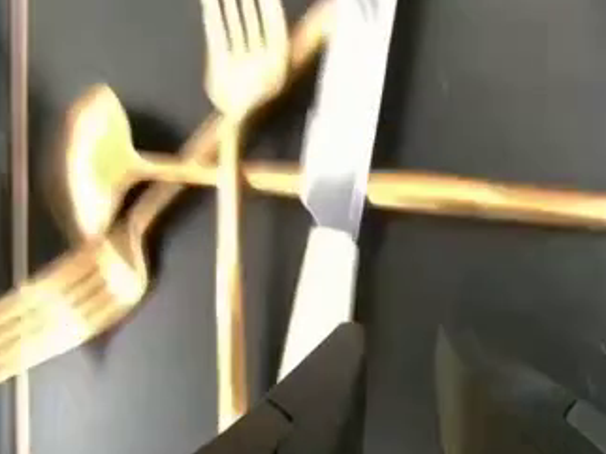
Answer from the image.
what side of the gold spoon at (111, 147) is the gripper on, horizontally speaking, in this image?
right
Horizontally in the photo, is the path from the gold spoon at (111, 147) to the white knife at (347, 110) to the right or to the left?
right
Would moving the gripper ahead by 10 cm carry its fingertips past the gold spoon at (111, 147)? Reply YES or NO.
YES
